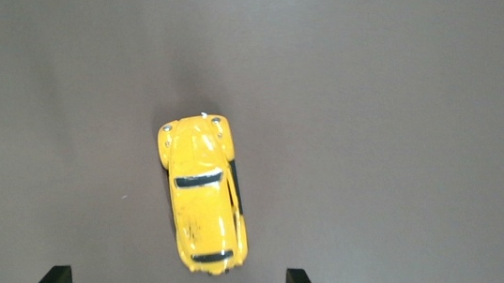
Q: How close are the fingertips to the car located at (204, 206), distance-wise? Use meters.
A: 0.058 meters.
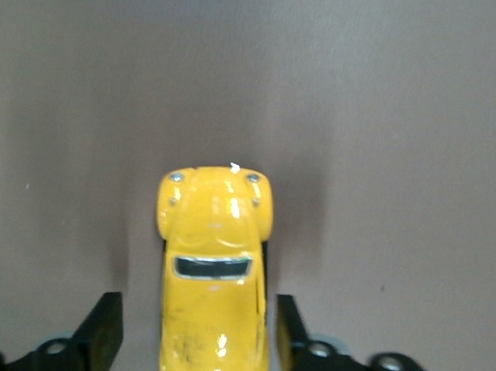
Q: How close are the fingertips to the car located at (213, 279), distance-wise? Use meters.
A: 0.035 meters.
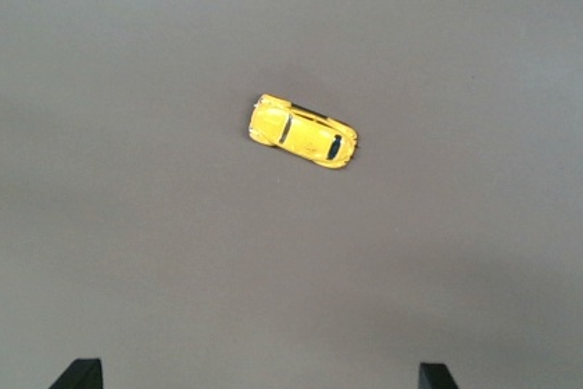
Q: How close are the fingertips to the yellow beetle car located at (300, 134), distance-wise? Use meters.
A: 0.369 meters.
